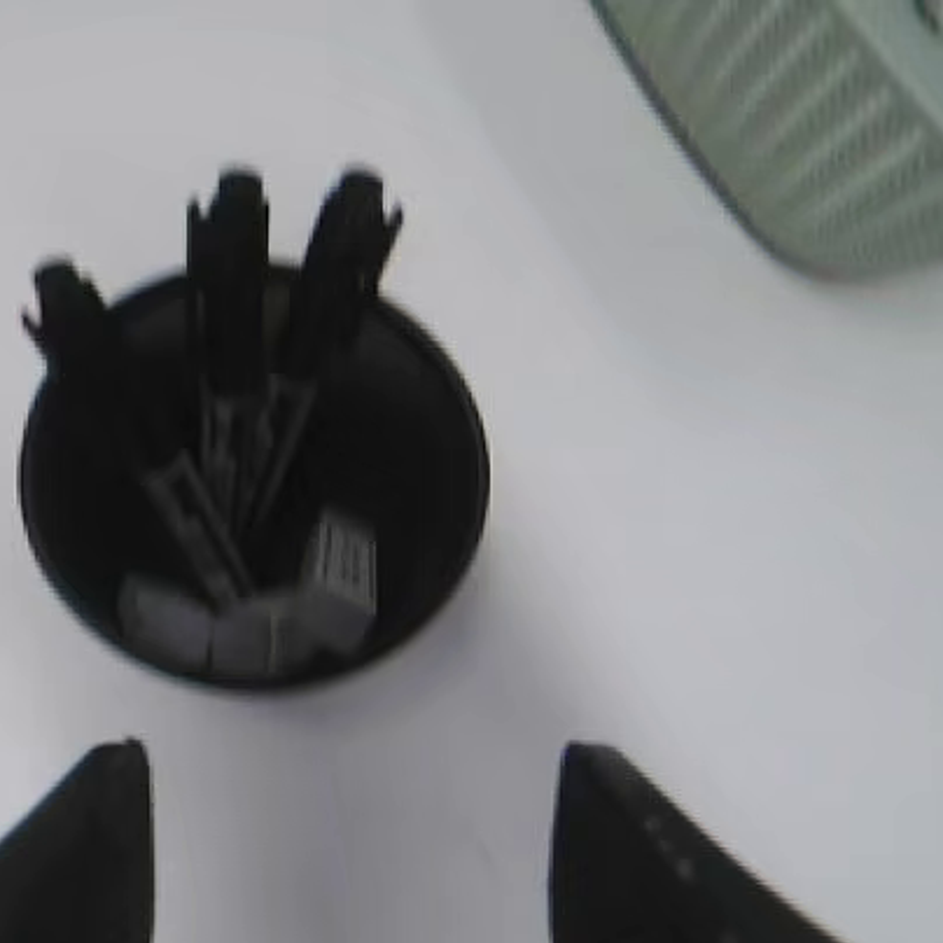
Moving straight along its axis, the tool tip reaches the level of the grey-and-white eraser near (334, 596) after 3.5 in.
